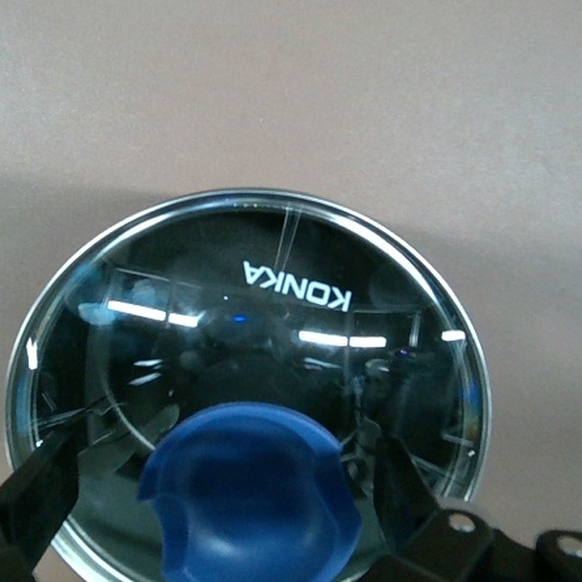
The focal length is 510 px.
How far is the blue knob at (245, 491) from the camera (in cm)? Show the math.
Real size ≈ 5.7 cm
Opposite edges: (138, 491), (350, 491)
Size in the image = 350 − 138 = 212 px
Depth = focal length × real size ÷ size in the image = 510 × 5.7 ÷ 212 = 13.7 cm
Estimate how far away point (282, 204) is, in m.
0.165
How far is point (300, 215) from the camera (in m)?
0.167
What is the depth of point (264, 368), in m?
0.170
